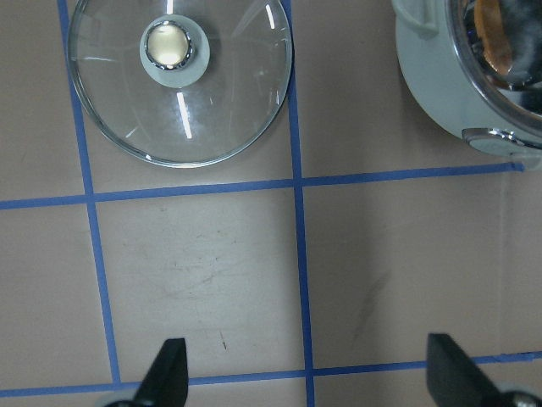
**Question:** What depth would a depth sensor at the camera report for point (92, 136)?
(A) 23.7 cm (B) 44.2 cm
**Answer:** B

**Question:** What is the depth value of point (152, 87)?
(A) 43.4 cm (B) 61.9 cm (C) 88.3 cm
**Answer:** A

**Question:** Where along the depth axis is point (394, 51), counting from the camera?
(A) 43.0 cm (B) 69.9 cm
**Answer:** A

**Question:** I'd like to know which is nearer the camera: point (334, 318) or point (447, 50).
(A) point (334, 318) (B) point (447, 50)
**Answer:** B

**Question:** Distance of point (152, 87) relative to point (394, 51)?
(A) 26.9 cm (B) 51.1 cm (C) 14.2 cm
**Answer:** A

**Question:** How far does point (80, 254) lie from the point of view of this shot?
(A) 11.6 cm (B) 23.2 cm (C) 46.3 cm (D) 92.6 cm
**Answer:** C

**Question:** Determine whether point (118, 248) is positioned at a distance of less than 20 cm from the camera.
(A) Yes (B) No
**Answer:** B

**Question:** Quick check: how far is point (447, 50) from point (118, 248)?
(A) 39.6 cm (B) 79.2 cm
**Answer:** A

